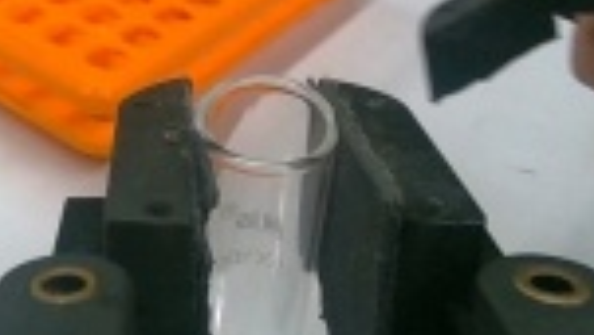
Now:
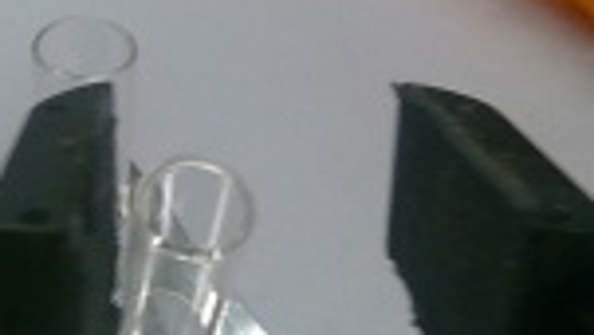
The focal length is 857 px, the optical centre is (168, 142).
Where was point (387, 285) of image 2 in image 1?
out of view
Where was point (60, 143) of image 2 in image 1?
on the gripper
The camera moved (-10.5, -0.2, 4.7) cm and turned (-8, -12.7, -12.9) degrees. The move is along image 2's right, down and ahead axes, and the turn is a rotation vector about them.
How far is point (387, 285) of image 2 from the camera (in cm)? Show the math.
Match in image 1: out of view, so can't triangulate
Depth by eye ~ 23.5 cm
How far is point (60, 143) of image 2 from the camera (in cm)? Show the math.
Match in image 1: it moves with the camera, so can't triangulate
Depth by eye ~ 9.5 cm
